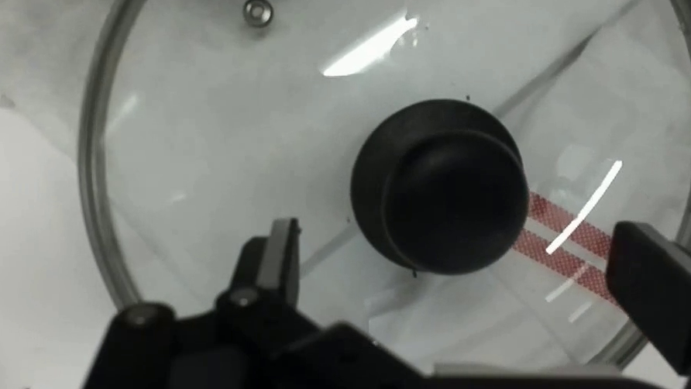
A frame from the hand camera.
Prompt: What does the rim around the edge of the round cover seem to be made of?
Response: Shiny metal, perhaps stainless steel

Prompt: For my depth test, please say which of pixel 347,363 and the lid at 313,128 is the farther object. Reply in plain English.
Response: The more distant is the lid at 313,128.

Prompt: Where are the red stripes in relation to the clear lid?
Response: The red stripes are underneath the clear lid, showing through it.

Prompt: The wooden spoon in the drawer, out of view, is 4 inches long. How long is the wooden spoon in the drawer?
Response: 4 inches

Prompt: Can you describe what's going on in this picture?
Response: A see-through round lid with a black knob and a metal rim is seen from above, over a pale surface with red stripes. Dark gripper parts reach in from the bottom and right edges, and bright reflections shine on the lid.

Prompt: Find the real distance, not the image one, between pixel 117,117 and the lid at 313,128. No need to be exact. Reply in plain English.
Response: 8 cm or so.

